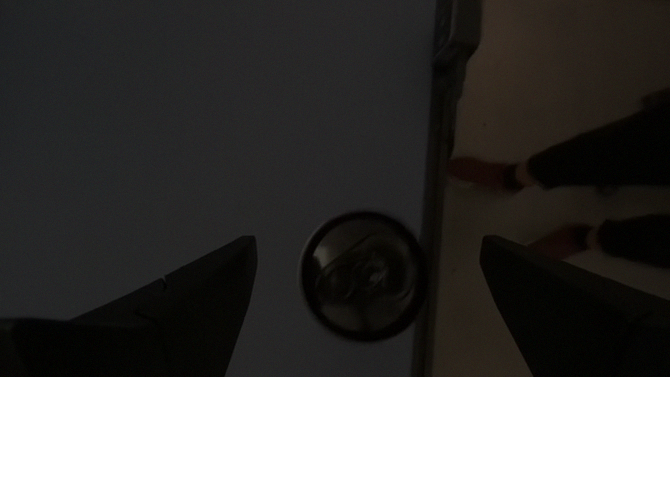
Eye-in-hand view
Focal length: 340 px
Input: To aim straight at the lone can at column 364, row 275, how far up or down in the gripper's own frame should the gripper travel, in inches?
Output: down: 1
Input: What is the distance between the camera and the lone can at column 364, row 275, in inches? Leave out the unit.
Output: 6
